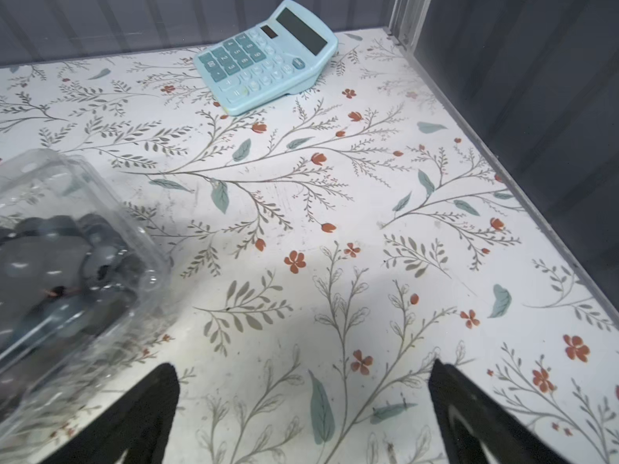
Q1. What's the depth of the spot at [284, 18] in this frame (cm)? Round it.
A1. 33 cm

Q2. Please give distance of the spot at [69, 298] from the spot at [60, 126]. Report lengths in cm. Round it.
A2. 24 cm

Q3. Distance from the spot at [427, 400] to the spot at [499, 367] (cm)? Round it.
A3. 5 cm

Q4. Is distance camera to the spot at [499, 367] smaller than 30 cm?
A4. yes

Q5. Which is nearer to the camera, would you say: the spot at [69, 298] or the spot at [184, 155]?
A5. the spot at [69, 298]

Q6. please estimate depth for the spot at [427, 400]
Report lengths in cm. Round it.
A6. 16 cm

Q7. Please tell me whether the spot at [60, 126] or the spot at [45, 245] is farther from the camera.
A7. the spot at [60, 126]

